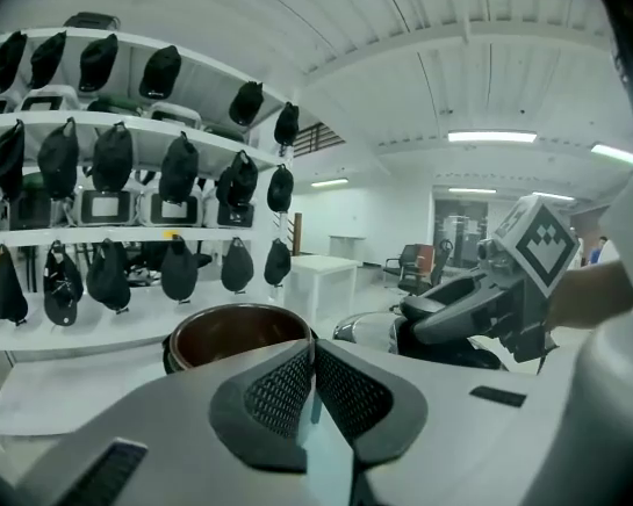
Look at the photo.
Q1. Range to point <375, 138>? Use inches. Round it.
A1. 111 inches

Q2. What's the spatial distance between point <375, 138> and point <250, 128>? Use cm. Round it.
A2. 256 centimetres

